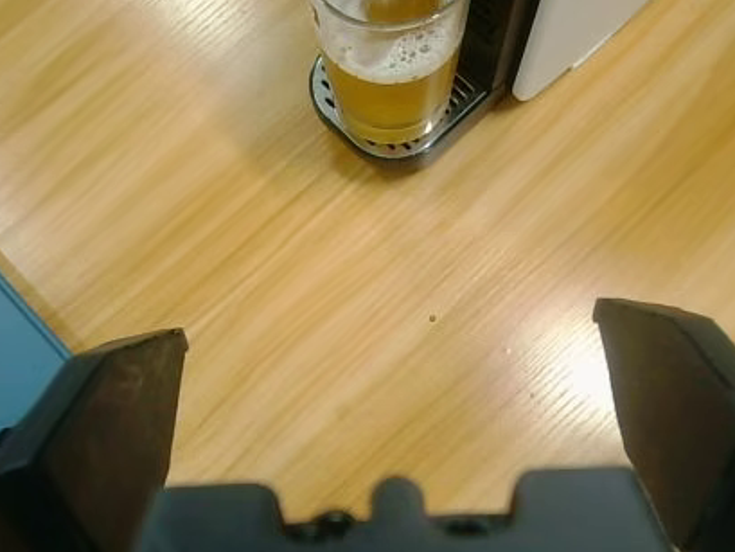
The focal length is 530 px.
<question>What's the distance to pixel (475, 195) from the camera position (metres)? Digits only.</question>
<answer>0.323</answer>
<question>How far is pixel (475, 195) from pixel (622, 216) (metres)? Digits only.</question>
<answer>0.086</answer>
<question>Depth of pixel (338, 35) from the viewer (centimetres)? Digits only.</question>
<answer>24.5</answer>
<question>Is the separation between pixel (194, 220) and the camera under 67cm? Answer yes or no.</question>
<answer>Yes.</answer>
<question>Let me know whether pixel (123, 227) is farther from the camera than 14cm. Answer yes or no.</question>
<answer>Yes.</answer>
